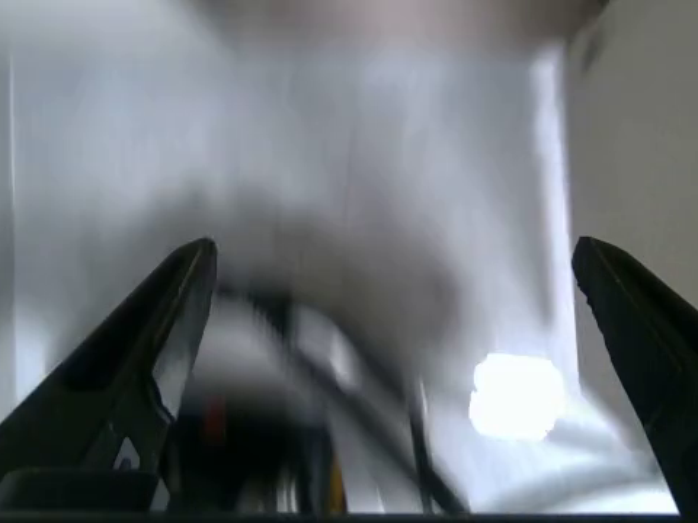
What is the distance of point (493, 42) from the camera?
63.7 cm

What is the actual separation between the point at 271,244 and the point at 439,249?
10.30 inches

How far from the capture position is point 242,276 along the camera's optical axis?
76.6cm

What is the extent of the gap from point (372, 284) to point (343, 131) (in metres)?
0.234

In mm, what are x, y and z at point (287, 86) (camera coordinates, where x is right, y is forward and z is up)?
(-89, 690, 253)

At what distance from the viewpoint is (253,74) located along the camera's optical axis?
2.272 ft

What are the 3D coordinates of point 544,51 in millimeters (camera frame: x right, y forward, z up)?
(264, 632, 284)

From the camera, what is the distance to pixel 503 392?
745 millimetres

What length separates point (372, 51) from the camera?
0.662 meters

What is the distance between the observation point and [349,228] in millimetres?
726

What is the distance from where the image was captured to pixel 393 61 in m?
0.661

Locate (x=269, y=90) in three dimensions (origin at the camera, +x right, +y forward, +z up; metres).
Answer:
(-0.115, 0.695, 0.248)

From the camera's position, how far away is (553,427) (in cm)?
74.9

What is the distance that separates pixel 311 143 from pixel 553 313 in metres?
0.438

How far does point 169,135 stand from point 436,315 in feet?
1.629

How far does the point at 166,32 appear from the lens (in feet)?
2.270

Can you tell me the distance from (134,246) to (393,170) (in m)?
0.448

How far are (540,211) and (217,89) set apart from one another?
1.653ft
